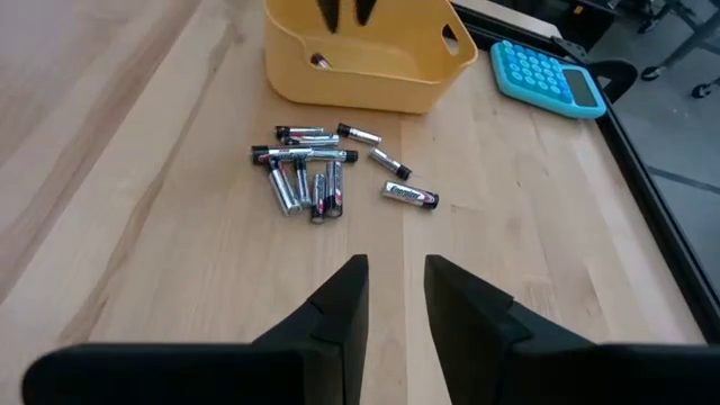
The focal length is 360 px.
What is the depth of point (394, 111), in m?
0.392
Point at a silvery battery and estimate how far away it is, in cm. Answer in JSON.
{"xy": [333, 183], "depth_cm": 30.0}
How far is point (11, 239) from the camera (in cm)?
21.4
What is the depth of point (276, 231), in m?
0.269
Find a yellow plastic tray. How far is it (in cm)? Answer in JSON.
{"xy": [390, 56], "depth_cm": 44.6}
